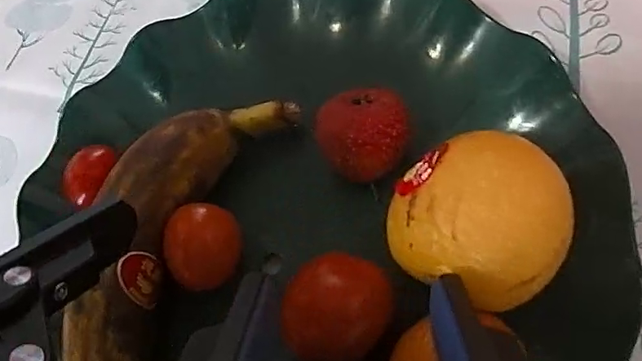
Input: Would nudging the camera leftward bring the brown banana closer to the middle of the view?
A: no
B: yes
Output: B: yes
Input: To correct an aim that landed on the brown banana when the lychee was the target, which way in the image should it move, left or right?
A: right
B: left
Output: A: right
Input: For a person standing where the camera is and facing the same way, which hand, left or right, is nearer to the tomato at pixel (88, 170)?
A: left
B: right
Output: A: left
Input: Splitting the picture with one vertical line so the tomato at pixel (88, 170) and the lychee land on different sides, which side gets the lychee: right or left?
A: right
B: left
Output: A: right
